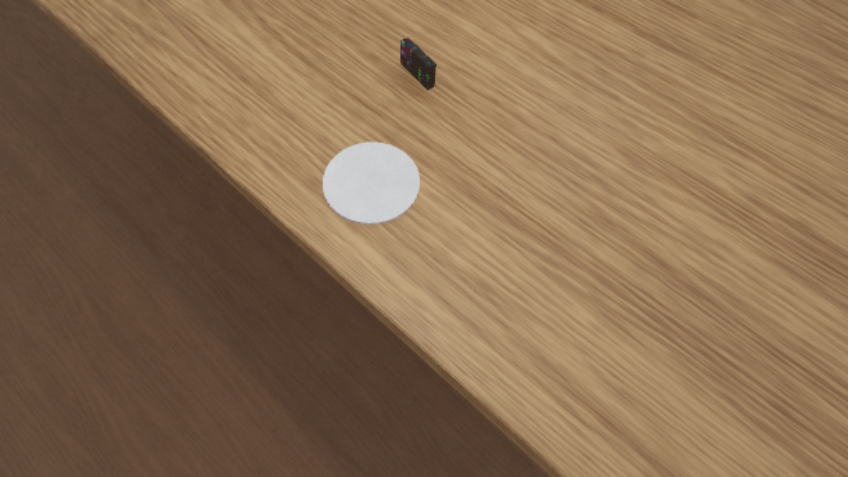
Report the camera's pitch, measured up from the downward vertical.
28 degrees
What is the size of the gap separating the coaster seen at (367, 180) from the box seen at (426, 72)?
9.1 centimetres
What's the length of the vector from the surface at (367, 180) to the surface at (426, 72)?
14.5 centimetres
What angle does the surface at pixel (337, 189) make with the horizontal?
0 degrees
